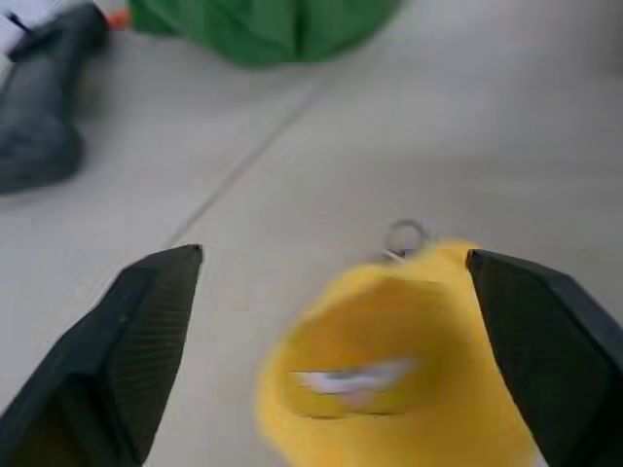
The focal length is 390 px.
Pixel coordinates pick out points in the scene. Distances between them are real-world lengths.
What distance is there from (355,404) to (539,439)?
6.8 centimetres

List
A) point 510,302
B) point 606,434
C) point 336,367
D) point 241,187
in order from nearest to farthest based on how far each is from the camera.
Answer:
point 606,434 < point 510,302 < point 336,367 < point 241,187

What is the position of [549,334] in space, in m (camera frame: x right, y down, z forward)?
(0.044, 0.018, 0.070)

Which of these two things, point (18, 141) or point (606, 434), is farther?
point (18, 141)

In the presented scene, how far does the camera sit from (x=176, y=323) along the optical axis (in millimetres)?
84

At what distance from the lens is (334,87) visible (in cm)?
28.1

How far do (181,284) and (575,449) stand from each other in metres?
0.082

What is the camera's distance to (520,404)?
7.9cm

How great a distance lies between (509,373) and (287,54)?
0.277m

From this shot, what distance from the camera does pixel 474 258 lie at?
102 millimetres

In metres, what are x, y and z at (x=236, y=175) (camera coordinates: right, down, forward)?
(-0.052, -0.041, 0.264)

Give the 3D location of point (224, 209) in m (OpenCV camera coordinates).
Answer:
(-0.057, -0.017, 0.250)

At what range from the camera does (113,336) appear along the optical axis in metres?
0.060

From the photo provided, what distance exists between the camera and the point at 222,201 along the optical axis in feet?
0.836

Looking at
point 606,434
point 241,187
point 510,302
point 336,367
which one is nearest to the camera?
point 606,434

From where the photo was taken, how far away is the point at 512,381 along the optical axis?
8.2 centimetres

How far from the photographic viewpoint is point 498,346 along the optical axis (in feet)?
0.291

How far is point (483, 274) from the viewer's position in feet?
0.317

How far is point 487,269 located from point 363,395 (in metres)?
0.065

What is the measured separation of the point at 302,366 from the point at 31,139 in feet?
0.963

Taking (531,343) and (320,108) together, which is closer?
(531,343)

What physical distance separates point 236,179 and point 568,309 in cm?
22.5

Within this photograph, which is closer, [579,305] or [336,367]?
[579,305]
